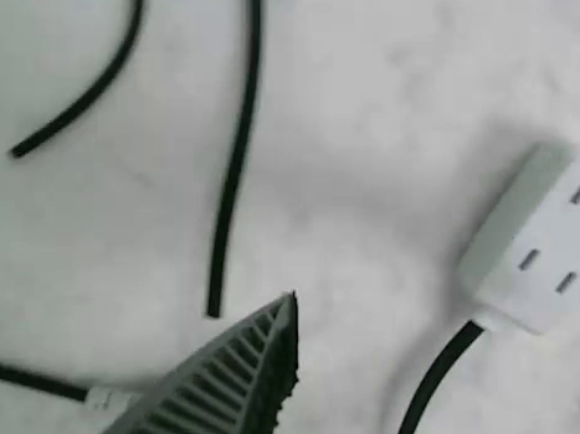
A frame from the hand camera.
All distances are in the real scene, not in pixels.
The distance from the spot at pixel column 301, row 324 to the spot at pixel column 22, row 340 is 0.084 m.
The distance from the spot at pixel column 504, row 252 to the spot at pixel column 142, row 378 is 0.115 m.
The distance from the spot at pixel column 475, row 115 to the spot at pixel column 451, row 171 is 0.016 m.
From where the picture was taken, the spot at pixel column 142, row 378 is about 0.180 m away.
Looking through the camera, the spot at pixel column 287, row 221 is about 0.157 m away.
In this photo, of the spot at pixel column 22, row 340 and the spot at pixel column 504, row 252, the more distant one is the spot at pixel column 22, row 340.
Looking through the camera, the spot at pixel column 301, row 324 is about 0.169 m away.
